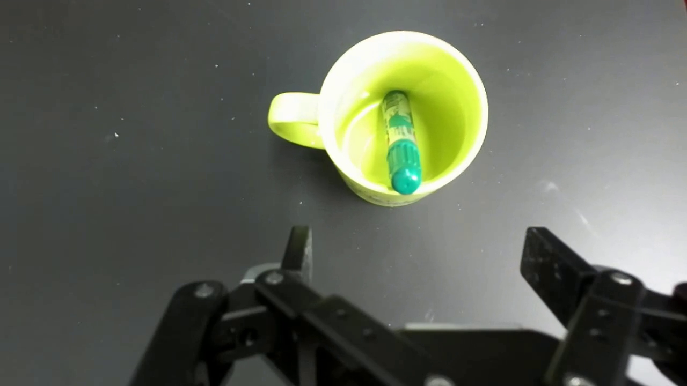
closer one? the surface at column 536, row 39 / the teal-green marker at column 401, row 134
the teal-green marker at column 401, row 134
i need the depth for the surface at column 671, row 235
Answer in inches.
about 10.9 in
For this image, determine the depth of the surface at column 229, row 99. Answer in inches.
about 12.1 in
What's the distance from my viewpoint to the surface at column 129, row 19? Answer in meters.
about 0.320 m
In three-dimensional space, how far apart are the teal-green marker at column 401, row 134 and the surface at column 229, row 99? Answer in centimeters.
about 15.9 cm
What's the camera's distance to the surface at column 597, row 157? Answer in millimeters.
about 286 mm
